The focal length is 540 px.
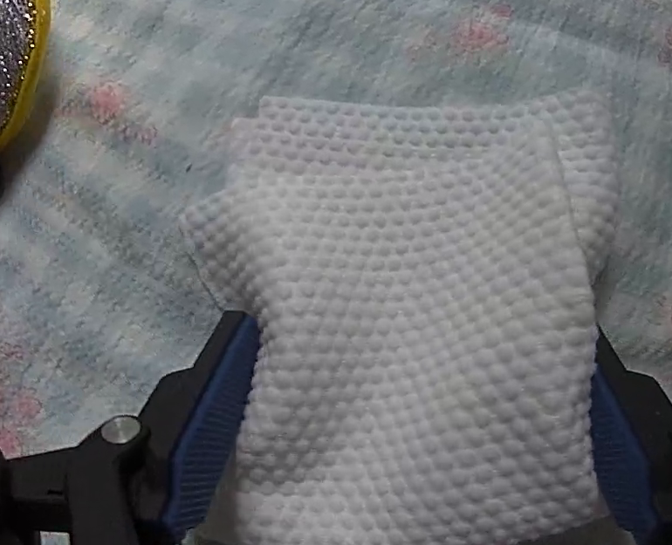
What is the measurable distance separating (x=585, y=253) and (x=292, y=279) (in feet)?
0.207

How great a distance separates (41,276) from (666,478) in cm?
14.6

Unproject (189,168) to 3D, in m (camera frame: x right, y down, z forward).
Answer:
(-0.038, -0.026, 0.133)

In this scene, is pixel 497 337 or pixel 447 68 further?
pixel 447 68

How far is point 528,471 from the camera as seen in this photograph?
9.2cm

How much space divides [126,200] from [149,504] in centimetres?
8.5

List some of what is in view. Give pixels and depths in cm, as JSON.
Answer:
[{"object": "cloth", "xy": [417, 331], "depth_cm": 10.9}]

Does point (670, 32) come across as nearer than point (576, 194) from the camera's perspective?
No

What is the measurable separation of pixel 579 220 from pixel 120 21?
0.148 m

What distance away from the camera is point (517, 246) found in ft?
0.343

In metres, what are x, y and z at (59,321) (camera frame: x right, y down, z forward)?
(-0.072, 0.015, 0.126)

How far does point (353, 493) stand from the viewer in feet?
0.337

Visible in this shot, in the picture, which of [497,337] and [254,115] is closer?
[497,337]

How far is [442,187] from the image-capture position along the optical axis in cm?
12.0

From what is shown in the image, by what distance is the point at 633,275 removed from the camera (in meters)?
0.115

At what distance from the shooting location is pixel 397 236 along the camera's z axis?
4.61 inches

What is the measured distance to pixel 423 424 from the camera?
0.101m

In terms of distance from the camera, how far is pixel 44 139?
141 millimetres
